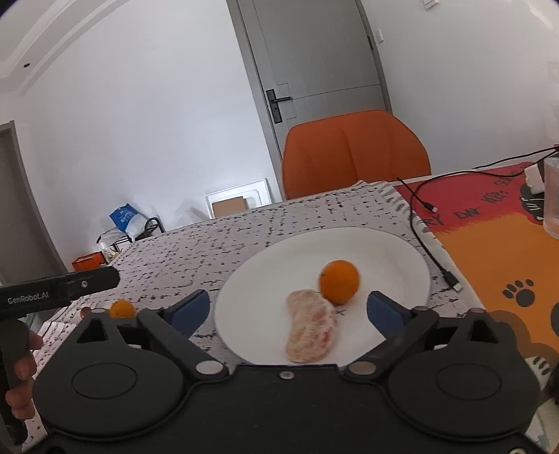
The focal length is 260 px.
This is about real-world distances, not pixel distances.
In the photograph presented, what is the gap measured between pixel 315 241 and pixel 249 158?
1.53 meters

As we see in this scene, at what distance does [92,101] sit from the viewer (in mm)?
1503

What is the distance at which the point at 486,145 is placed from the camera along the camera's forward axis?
695 millimetres

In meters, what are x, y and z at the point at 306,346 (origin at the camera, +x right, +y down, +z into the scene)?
(0.015, 0.091, 0.191)

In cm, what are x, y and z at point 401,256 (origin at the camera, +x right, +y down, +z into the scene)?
(11.6, 2.6, 24.5)

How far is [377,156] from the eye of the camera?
0.78 m

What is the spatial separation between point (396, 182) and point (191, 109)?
1.57 metres

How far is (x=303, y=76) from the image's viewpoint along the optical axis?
1.48 m

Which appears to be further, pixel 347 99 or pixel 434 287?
pixel 347 99

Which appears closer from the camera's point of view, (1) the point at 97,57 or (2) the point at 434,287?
(2) the point at 434,287

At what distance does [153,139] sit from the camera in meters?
1.68

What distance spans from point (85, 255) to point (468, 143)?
10.378 feet

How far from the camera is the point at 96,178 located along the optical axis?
1796 mm

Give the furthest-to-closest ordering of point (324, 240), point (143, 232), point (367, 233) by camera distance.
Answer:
point (143, 232)
point (324, 240)
point (367, 233)

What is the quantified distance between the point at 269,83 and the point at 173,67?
2.353 feet

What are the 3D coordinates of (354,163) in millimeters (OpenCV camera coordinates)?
(216, -217, 808)

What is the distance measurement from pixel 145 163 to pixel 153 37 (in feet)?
3.30

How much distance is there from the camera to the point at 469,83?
653 millimetres

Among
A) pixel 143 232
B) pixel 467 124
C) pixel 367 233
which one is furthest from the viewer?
pixel 143 232

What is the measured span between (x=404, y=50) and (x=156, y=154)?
5.866ft

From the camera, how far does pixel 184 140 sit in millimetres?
1684

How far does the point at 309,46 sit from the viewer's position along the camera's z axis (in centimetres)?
138.9

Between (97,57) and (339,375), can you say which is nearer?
(339,375)
